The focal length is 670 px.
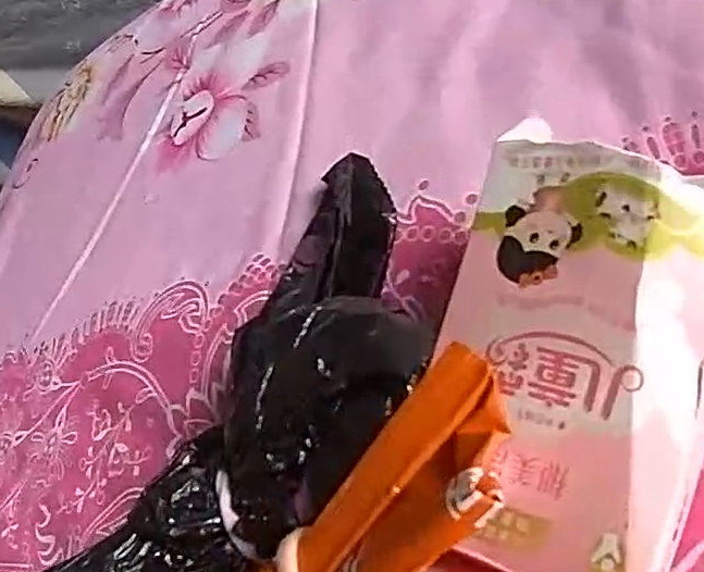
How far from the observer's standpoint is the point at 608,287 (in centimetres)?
12.8

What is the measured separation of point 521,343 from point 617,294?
0.077 feet

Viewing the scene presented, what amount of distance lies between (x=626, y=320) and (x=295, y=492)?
0.266ft

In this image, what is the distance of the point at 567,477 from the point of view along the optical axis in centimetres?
12.2

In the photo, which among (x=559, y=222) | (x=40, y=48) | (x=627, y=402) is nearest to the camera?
(x=627, y=402)

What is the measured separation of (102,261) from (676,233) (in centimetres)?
26.9

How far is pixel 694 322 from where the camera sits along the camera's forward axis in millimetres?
121

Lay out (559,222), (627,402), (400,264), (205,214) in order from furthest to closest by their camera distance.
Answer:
(205,214)
(400,264)
(559,222)
(627,402)

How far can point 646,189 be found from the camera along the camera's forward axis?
5.09 inches

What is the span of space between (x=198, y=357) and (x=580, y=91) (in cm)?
16.0

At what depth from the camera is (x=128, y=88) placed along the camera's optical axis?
41.0 centimetres

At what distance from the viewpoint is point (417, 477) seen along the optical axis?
11.8 centimetres

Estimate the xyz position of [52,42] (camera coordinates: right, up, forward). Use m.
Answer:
(-0.650, 0.599, 1.372)

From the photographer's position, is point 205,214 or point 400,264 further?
point 205,214

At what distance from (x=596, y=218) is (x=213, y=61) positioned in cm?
27.4

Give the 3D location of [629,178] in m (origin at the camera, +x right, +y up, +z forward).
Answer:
(0.059, 0.025, 0.133)

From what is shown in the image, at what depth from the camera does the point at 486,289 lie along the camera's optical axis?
0.15 metres

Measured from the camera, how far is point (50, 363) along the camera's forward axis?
30.3 centimetres

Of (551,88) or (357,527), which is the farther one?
(551,88)

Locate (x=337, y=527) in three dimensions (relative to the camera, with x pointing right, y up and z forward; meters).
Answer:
(-0.002, -0.046, 0.122)

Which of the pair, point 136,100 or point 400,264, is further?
point 136,100

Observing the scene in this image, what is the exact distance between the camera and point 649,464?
0.12m

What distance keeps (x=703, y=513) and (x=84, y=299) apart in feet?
0.93
